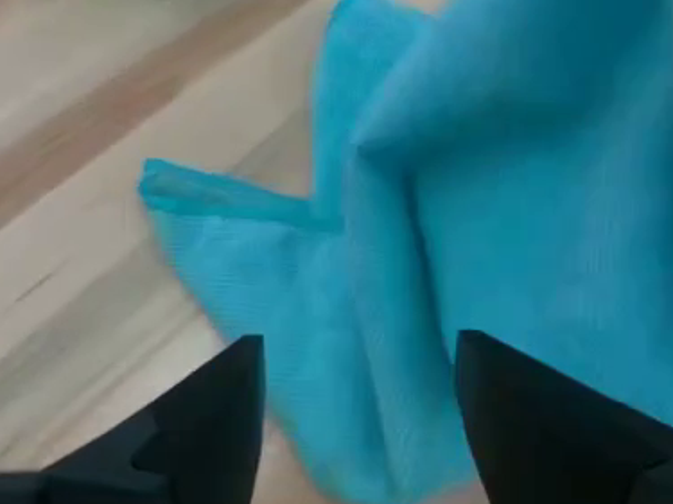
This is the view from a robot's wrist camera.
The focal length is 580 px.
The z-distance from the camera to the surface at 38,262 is 21 centimetres.
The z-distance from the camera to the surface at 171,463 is 6 centimetres.
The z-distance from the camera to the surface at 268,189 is 23 centimetres.
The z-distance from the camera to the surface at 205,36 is 27 centimetres.
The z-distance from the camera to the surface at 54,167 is 23 centimetres.
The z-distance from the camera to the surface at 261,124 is 25 centimetres.
